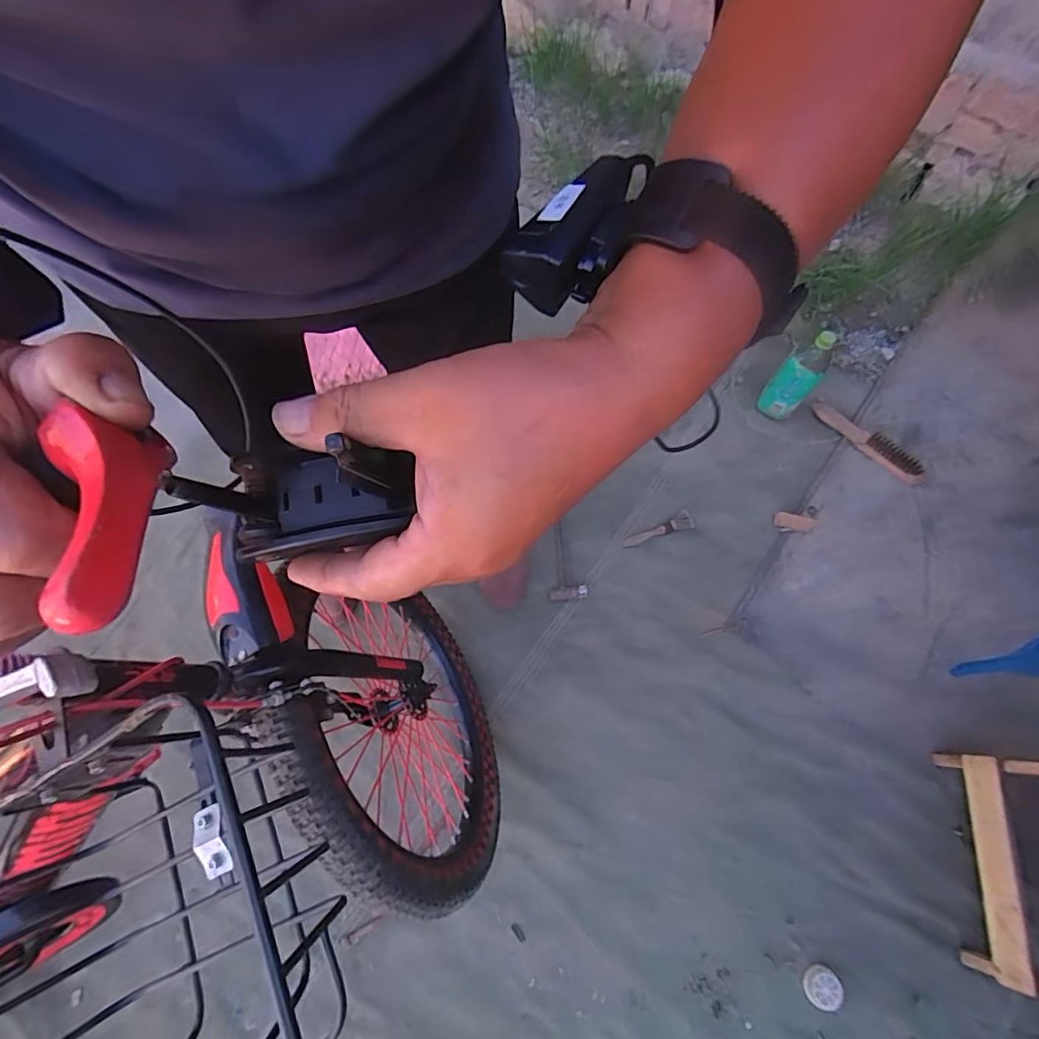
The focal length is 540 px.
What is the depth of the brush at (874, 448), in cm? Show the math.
Edges: (812, 404), (923, 478)
Real size across the line of sight ≈ 28.5 cm
Size in pixels = √((923 − 812)² + (478 − 404)²) = 133 px
Distance = focal length × real size ÷ size in pixels = 540 × 28.5 ÷ 133 = 115.7 cm
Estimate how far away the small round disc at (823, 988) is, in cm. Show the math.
Edges: (823, 964), (823, 1012)
Real size across the line of sight ≈ 6.9 cm
Size in pixels = 1012 − 964 = 48 px
Distance = focal length × real size ÷ size in pixels = 540 × 6.9 ÷ 48 = 77.6 cm
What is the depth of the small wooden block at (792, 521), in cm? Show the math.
Edges: (773, 519), (815, 525)
Real size across the line of sight ≈ 8.5 cm
Size in pixels = √((815 − 773)² + (525 − 519)²) = 42 px
Distance = focal length × real size ÷ size in pixels = 540 × 8.5 ÷ 42 = 109.3 cm
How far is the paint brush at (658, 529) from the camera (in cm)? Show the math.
Edges: (622, 543), (693, 521)
Real size across the line of sight ≈ 14.7 cm
Size in pixels = √((693 − 622)² + (543 − 521)²) = 74 px
Distance = focal length × real size ÷ size in pixels = 540 × 14.7 ÷ 74 = 107.3 cm
